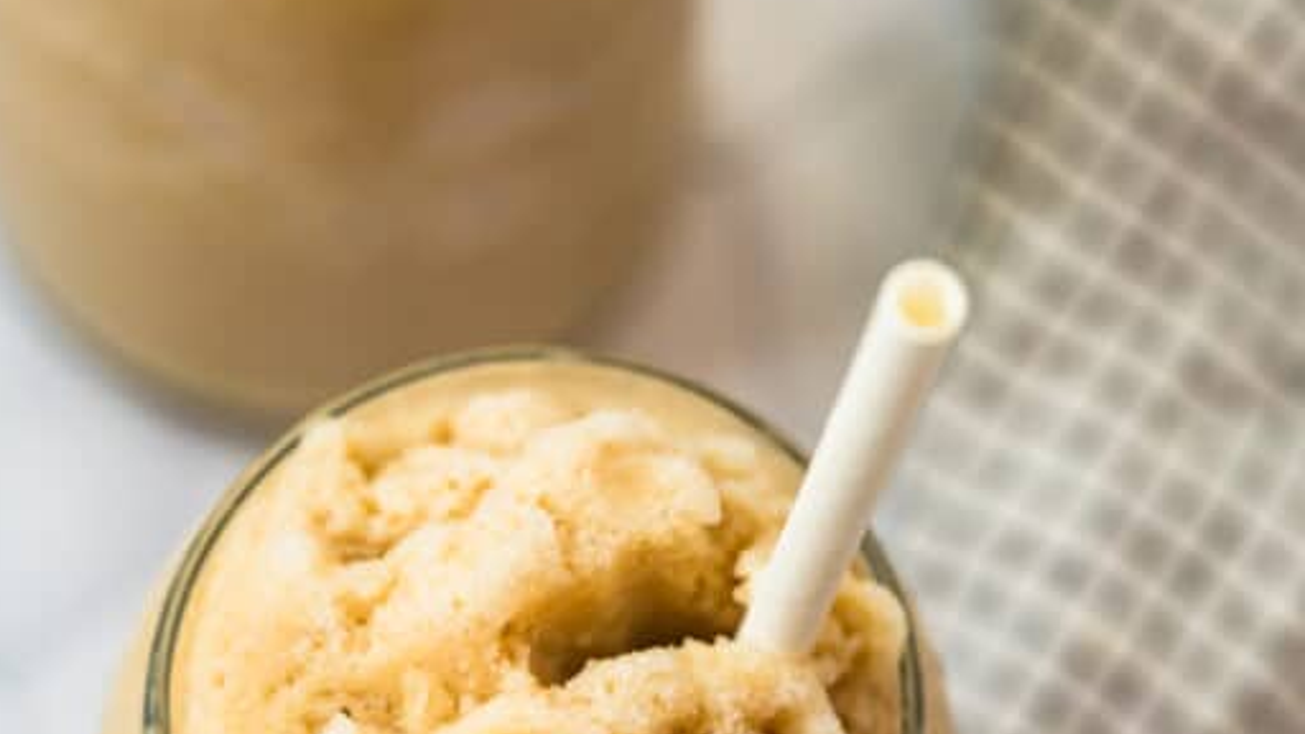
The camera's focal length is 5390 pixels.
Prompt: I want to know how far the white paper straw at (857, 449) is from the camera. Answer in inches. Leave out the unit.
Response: 17

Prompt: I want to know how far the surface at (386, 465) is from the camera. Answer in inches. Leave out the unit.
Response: 19

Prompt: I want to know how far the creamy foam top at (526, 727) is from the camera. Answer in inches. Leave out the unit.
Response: 18

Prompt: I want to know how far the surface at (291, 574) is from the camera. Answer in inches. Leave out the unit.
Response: 18

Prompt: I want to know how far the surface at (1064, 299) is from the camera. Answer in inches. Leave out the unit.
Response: 24

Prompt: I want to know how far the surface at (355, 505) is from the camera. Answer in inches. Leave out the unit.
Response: 18

